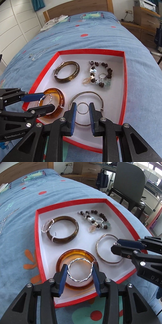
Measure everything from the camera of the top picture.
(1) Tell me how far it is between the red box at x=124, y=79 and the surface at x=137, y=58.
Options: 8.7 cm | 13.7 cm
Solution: 13.7 cm
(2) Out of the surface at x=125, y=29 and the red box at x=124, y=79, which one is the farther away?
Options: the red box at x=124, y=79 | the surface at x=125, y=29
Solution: the surface at x=125, y=29
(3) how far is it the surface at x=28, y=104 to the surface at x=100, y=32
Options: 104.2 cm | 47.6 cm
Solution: 47.6 cm
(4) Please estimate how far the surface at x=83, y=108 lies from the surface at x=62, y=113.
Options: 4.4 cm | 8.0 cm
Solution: 4.4 cm
